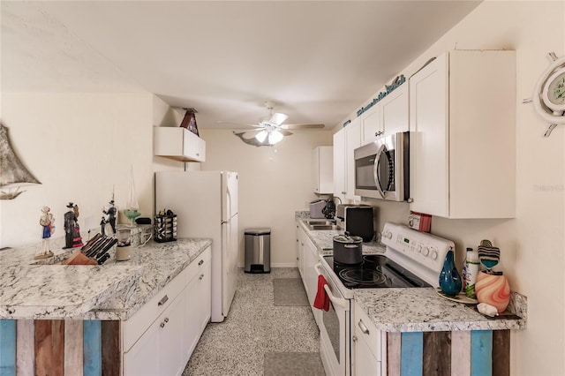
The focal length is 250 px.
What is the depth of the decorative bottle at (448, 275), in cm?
125.8
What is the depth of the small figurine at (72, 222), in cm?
186.2
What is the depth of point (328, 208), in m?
3.963
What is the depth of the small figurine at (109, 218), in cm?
222.3
